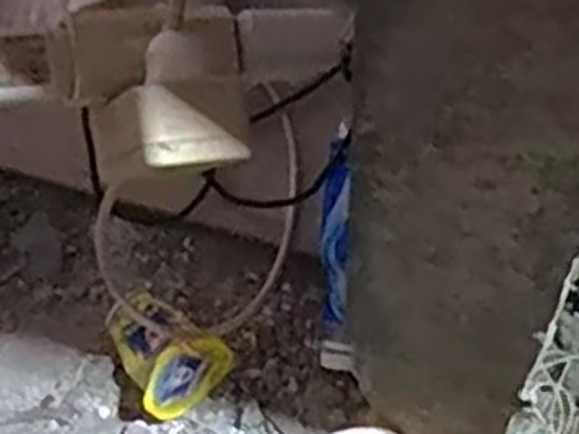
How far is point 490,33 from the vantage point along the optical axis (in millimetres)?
382

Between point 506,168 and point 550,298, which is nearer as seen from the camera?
point 506,168

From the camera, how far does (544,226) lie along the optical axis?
45.2cm

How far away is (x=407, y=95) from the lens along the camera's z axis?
418mm

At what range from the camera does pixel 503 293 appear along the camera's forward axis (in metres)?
0.509

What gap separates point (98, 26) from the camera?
0.508m

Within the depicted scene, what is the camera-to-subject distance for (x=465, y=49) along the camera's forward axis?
39.1 cm

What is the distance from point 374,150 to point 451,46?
0.074 meters

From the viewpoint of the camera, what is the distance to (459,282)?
0.516 metres

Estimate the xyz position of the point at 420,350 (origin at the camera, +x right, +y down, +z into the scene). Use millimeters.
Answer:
(80, 81, 596)

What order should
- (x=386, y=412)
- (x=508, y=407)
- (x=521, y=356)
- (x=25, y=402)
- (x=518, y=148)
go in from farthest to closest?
(x=25, y=402) → (x=386, y=412) → (x=508, y=407) → (x=521, y=356) → (x=518, y=148)

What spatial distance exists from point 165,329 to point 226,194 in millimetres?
127

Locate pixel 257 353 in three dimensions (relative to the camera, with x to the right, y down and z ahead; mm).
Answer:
(-25, 107, 766)

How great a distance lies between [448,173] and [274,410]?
1.133 ft

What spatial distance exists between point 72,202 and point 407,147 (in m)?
0.458

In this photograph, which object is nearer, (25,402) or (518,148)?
(518,148)

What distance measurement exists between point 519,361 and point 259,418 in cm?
24.9

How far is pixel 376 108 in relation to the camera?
42.6cm

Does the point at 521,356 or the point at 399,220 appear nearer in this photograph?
the point at 399,220

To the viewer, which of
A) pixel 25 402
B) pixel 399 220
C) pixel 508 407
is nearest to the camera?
pixel 399 220

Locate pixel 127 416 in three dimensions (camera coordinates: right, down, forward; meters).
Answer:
(-0.124, 0.153, 0.741)

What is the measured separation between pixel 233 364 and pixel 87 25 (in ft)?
1.078

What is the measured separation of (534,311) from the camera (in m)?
0.511
